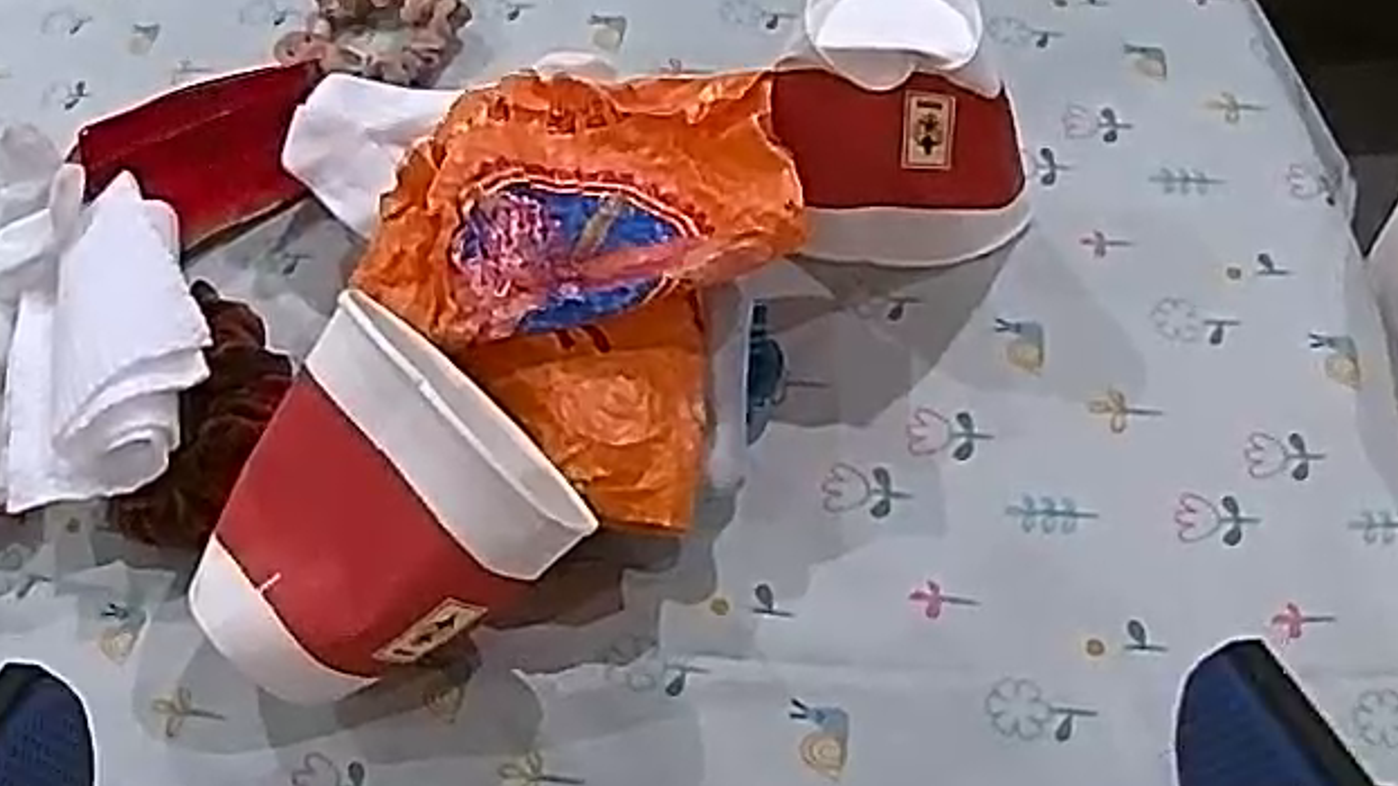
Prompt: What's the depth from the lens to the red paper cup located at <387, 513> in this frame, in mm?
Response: About 314 millimeters from the camera.

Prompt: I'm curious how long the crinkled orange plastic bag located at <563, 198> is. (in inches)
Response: About 4.7 inches, I think.

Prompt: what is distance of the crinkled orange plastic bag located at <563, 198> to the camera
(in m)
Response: Estimated at 0.373 meters.

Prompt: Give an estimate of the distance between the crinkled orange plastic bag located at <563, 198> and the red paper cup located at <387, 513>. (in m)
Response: I'd say 0.103 meters.

